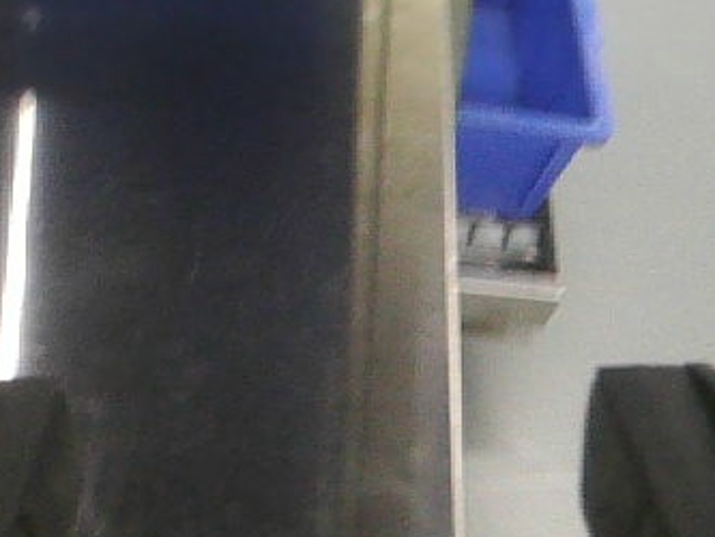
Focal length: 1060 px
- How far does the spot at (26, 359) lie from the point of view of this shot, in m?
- 0.369 meters.
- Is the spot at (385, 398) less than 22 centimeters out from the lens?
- no
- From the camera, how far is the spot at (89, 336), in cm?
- It's about 37.6 centimeters away.
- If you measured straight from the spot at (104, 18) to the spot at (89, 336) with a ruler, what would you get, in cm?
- Around 16.0 centimeters, point to point.
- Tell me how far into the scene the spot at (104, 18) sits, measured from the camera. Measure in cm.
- Estimated at 46.0 centimeters.
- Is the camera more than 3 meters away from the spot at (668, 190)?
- no
